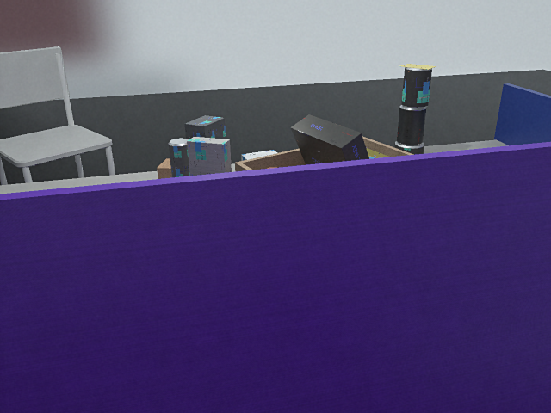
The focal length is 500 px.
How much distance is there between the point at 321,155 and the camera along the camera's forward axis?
1.175m

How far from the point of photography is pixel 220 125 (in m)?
1.287

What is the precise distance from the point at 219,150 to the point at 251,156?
311 mm

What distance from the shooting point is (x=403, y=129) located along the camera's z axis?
4.730ft

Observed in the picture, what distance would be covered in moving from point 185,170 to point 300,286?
0.569 m

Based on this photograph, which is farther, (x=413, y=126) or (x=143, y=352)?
(x=413, y=126)

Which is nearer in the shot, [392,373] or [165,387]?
[165,387]

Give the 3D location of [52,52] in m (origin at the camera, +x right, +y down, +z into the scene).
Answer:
(-1.082, -0.745, 2.433)

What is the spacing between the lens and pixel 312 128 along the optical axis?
46.40 inches

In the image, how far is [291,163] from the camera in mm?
1312

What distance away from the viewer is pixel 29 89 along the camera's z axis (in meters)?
2.410

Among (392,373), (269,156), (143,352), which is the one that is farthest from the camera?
(269,156)

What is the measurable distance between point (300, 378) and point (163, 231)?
1.148ft

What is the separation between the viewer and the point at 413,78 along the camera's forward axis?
1.371 meters

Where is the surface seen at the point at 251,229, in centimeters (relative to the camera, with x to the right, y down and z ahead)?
(-3.2, 3.1, 68.5)

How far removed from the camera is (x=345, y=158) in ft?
3.575

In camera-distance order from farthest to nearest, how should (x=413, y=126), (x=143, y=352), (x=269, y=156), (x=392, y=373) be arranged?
1. (x=413, y=126)
2. (x=269, y=156)
3. (x=392, y=373)
4. (x=143, y=352)

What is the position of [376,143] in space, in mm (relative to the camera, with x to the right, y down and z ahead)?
(273, -171, 1354)

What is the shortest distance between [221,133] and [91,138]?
51.70 inches

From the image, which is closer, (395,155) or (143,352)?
(143,352)

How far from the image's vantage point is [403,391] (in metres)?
0.885

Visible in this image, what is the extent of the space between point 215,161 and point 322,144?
243 mm

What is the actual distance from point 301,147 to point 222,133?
8.47 inches
